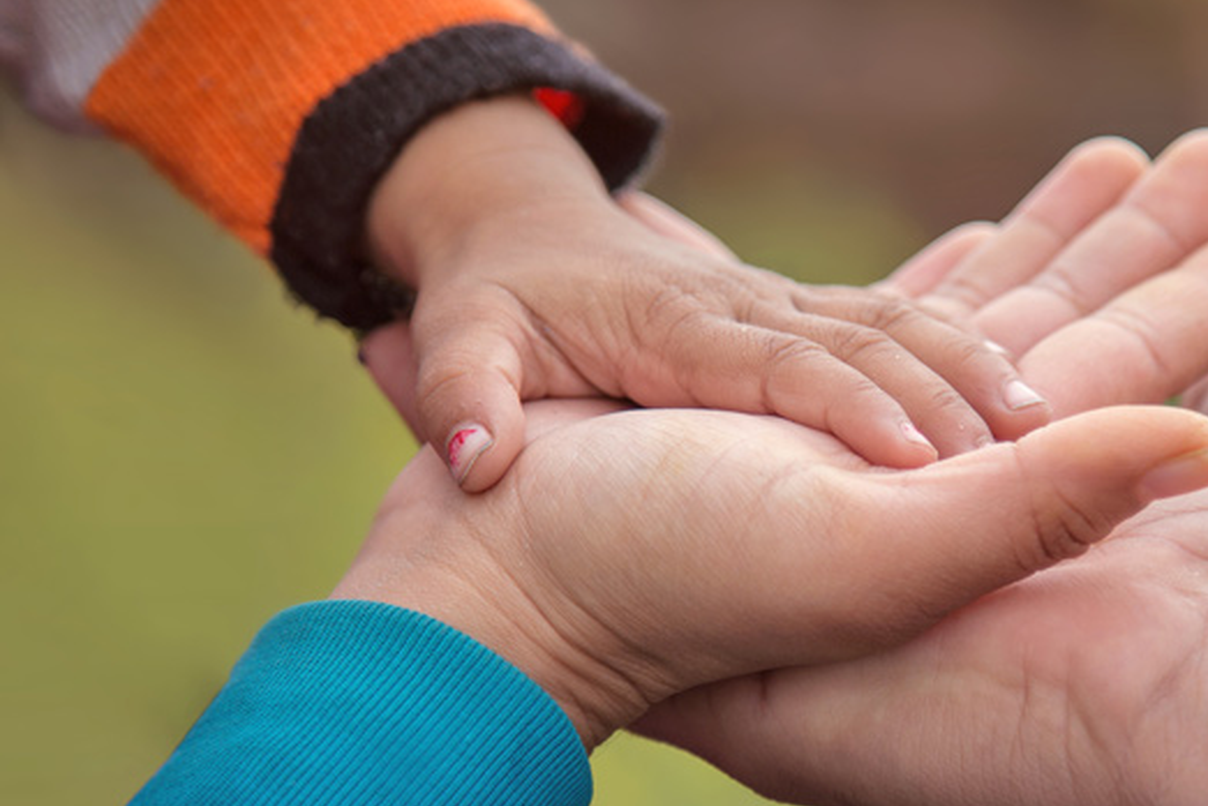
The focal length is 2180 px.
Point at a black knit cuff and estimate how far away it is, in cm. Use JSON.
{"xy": [396, 116], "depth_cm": 36.3}
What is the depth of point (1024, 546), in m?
0.278
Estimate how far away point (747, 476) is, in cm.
29.0
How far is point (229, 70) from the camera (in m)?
0.370
